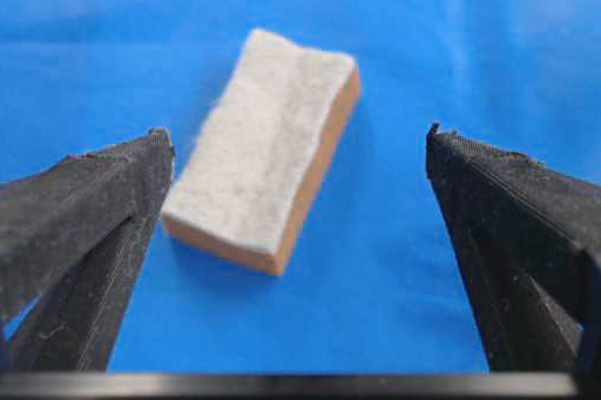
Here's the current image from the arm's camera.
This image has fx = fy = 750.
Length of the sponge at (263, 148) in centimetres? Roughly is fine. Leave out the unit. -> 11
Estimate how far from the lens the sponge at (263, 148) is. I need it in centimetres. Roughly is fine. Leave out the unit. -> 34
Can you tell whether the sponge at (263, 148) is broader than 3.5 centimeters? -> yes
